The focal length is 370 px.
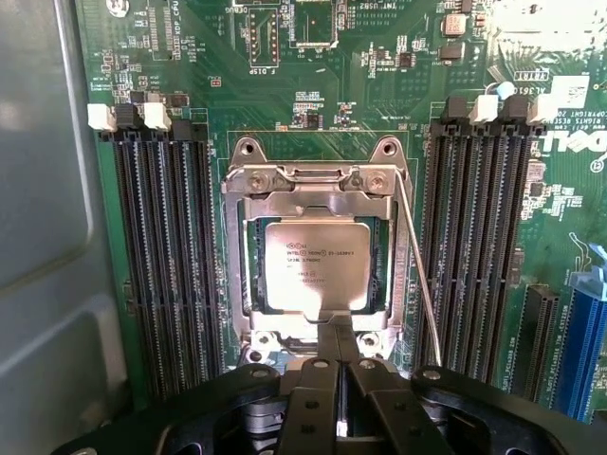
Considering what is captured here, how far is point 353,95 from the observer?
0.14 m

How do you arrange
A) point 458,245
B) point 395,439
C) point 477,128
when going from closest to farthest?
point 395,439 → point 477,128 → point 458,245

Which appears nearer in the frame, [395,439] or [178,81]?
[395,439]

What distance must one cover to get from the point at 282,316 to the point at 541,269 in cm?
11.2

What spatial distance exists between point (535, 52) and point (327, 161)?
86 millimetres

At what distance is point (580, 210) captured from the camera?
0.15 meters

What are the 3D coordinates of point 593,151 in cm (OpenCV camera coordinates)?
(11.3, -3.1, 14.4)

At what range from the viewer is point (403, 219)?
0.496 feet

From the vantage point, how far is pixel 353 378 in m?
0.10

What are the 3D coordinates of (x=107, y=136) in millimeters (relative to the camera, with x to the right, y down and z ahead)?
(-72, -35, 136)

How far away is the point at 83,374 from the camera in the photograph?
154 mm

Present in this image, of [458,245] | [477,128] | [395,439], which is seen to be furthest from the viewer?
[458,245]

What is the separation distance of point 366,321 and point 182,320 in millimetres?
82

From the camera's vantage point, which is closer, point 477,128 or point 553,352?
point 477,128

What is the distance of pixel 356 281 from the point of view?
6.05 inches

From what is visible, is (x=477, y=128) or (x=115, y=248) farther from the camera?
(x=115, y=248)

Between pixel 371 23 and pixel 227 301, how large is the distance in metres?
0.13

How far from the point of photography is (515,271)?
0.16 metres

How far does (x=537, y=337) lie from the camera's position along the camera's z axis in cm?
15.5

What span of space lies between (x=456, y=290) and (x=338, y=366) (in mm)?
73

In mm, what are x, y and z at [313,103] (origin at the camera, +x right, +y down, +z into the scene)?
(4, -49, 143)

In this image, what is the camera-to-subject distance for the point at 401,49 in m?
0.14

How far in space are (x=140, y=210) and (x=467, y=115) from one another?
0.437ft
